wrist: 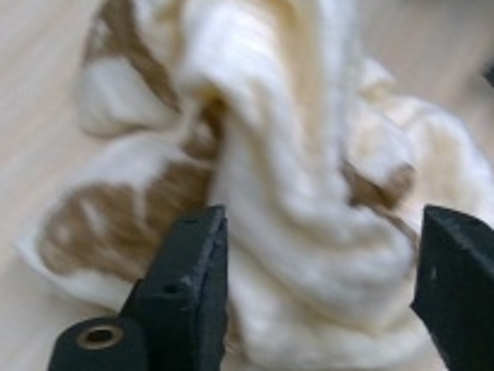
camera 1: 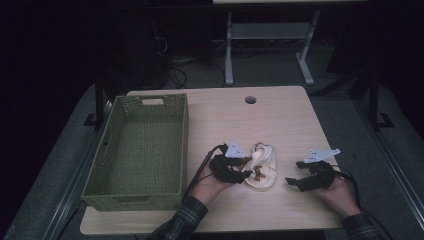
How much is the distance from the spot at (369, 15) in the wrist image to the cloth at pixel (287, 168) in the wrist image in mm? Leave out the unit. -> 148
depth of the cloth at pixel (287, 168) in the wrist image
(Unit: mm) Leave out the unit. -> 123
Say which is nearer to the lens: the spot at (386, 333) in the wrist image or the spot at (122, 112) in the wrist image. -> spot at (386, 333) in the wrist image
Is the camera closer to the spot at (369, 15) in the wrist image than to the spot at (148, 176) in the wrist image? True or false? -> false
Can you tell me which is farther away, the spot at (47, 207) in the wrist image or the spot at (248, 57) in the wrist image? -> spot at (47, 207) in the wrist image
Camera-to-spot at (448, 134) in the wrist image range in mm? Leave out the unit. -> 190
